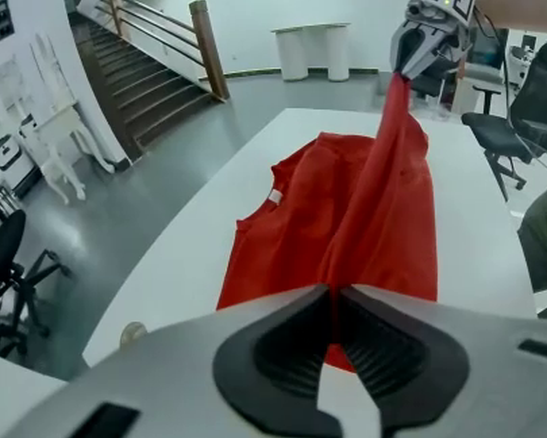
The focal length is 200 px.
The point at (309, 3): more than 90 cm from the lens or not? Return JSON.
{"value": true}
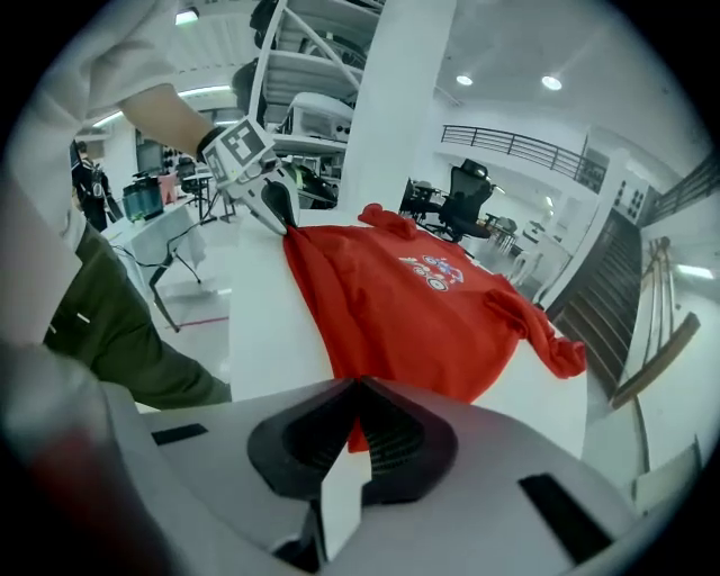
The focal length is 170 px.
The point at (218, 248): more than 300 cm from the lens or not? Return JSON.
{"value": false}
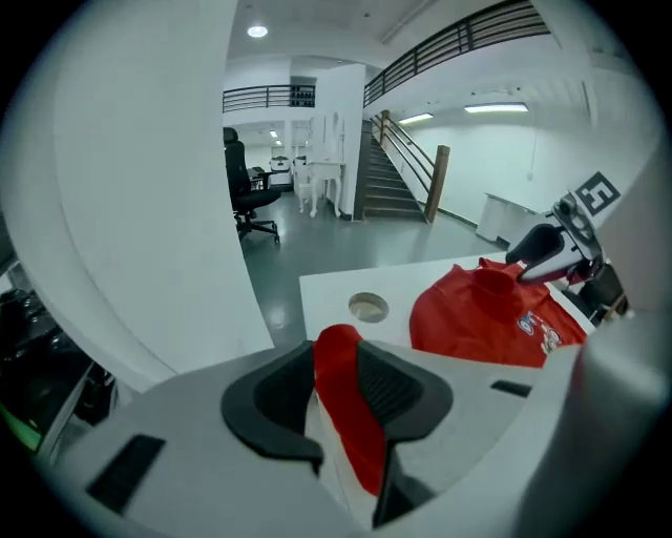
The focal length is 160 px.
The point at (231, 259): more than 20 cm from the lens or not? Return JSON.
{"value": true}
